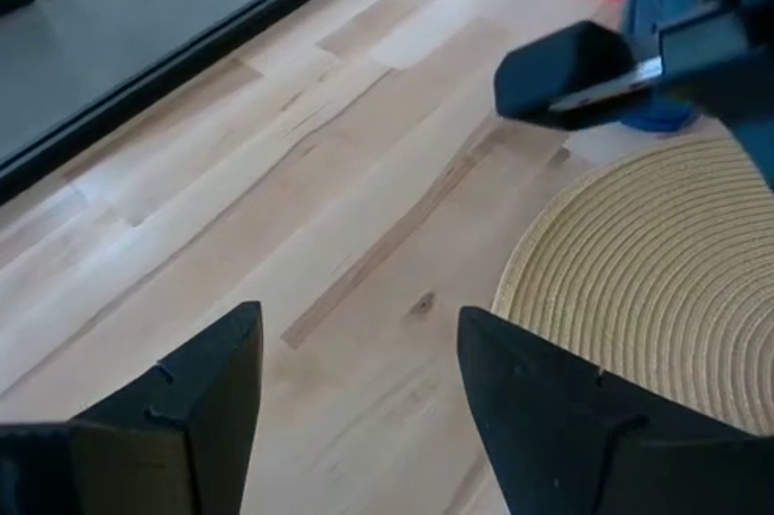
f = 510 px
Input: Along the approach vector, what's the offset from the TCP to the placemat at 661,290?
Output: 15.2 cm ahead.
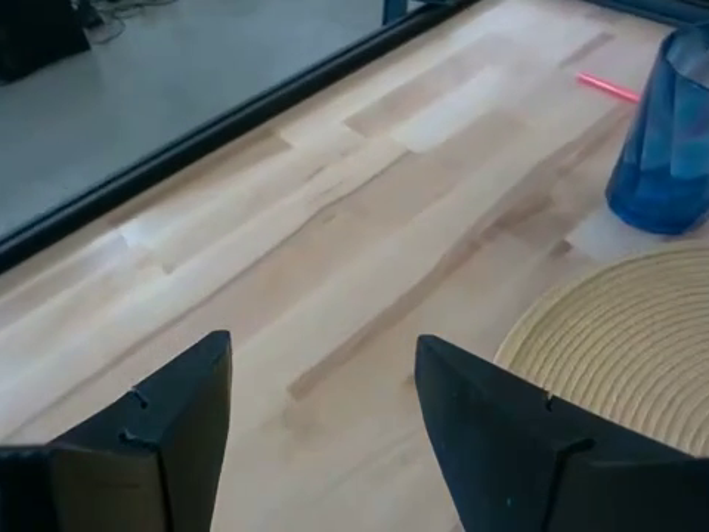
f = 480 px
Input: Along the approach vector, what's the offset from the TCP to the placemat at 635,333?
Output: 16.7 cm ahead.
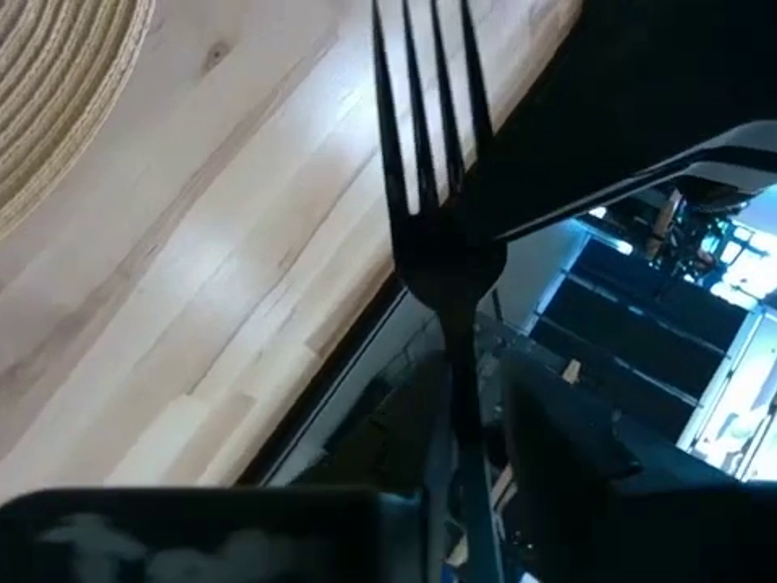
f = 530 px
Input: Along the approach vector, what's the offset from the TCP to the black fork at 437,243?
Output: 1.6 cm ahead.
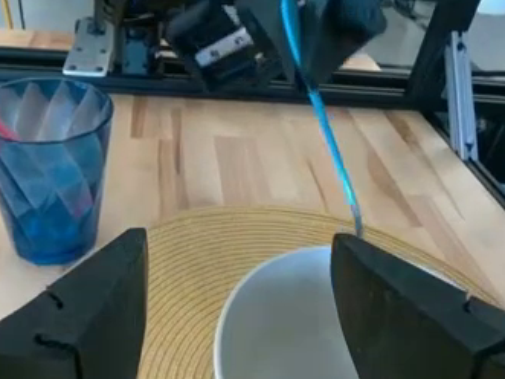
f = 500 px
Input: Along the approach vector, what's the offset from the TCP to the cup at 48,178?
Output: 18.9 cm ahead.
